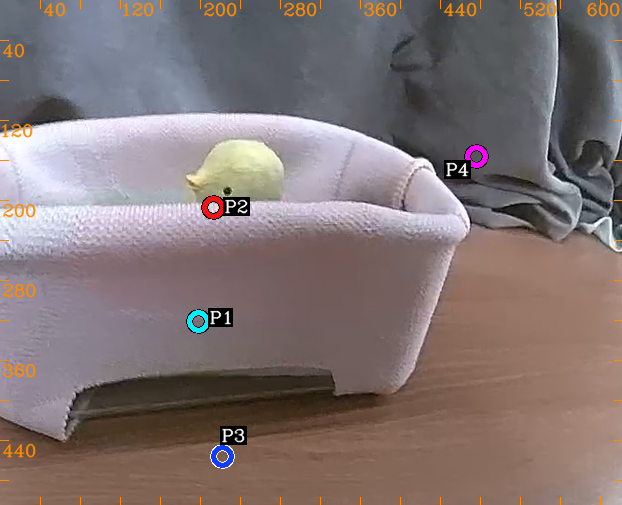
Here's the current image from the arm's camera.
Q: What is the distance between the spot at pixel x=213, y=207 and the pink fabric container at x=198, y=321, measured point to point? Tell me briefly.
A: Close to 4.8 cm.
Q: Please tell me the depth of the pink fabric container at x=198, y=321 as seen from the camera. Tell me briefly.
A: 22.6 cm.
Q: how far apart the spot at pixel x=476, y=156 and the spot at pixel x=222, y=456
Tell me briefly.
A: Estimated: 46.7 cm.
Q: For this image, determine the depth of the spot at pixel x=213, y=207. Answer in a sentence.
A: I'd estimate 21.0 cm.
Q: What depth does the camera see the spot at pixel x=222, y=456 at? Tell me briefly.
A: 24.1 cm or so.
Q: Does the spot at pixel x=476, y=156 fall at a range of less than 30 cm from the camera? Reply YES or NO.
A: NO.
